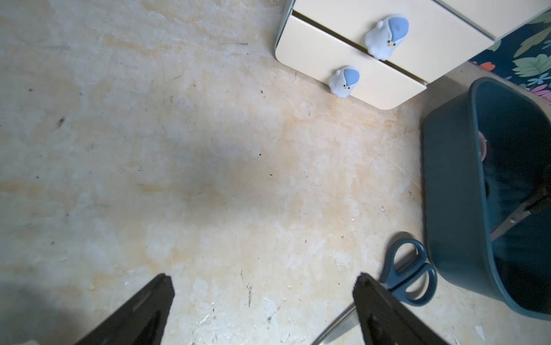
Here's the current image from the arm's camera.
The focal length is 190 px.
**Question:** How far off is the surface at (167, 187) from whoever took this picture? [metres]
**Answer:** 0.172 metres

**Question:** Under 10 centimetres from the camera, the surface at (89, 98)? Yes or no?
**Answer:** No

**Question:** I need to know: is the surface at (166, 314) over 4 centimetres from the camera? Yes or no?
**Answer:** Yes

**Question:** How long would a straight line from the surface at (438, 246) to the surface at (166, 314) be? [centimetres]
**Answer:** 28.2 centimetres

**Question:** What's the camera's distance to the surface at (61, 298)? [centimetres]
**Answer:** 13.8 centimetres

